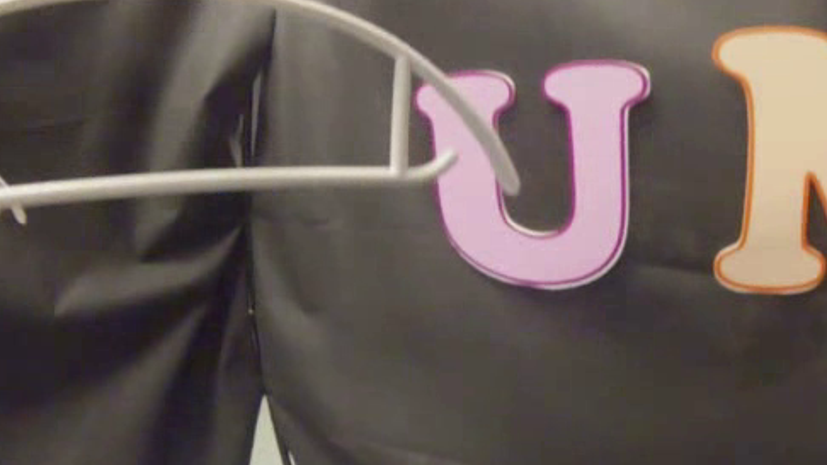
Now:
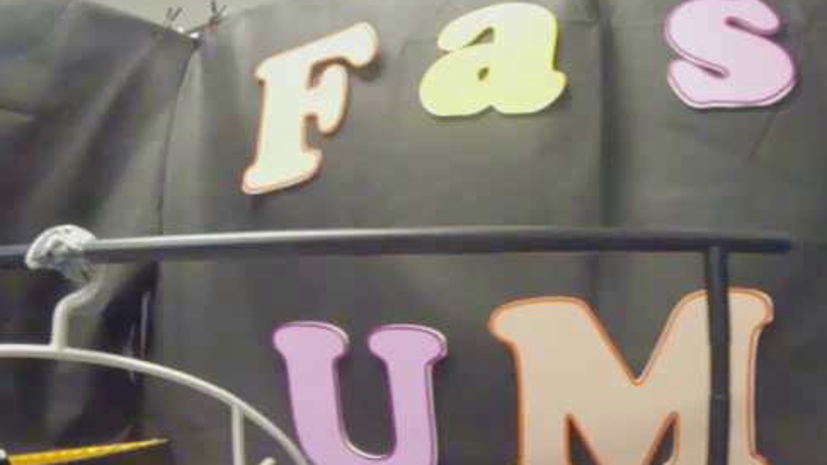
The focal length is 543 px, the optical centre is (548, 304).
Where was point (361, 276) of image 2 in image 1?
[536, 15]
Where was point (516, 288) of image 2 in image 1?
[743, 22]
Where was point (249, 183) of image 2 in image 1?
out of view
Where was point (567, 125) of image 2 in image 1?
out of view
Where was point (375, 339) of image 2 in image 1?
[553, 80]
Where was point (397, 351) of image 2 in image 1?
[583, 93]
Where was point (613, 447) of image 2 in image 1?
out of view
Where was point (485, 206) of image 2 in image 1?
out of view
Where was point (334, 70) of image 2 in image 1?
out of view
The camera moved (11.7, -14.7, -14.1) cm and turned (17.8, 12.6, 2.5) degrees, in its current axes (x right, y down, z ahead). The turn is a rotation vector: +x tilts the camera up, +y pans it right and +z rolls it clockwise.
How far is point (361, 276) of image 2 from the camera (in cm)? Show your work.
Match in image 1: (536, 15)
Lens distortion: too large to triangulate
Depth ~ 77.9 cm
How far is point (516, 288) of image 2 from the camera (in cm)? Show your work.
Match in image 1: (743, 22)
Lens distortion: too large to triangulate
Depth ~ 73.0 cm
